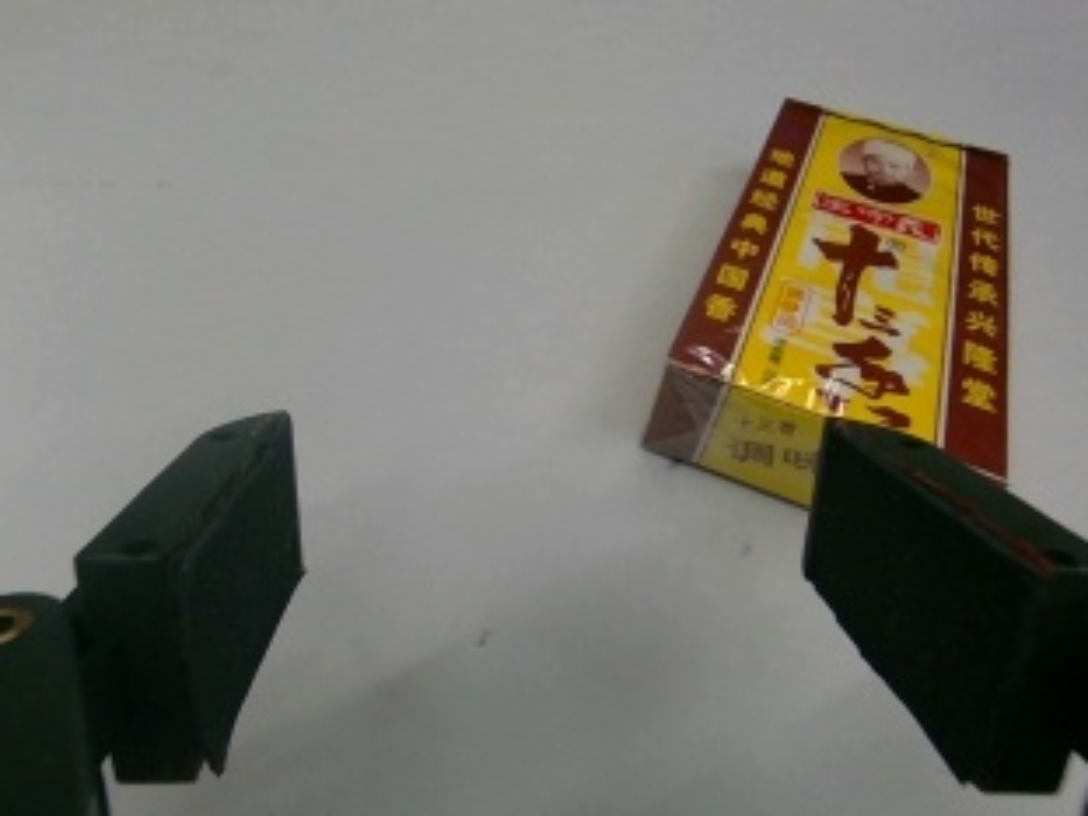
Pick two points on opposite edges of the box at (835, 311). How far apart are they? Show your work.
Actual size ≈ 5.7 cm
Edges: (704, 277), (1006, 356)
Size in the image = √((1006 − 704)² + (356 − 277)²) = 312 px
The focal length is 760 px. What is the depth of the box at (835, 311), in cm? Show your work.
Depth = focal length × actual size / size in the image = 760 × 5.7 / 312 = 13.9 cm
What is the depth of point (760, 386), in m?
0.132
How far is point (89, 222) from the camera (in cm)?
19.2
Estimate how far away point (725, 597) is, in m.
0.132
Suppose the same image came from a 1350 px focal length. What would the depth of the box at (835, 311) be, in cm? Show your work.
Depth = focal length × actual size / size in the image = 1350 × 5.7 / 312 = 24.7 cm
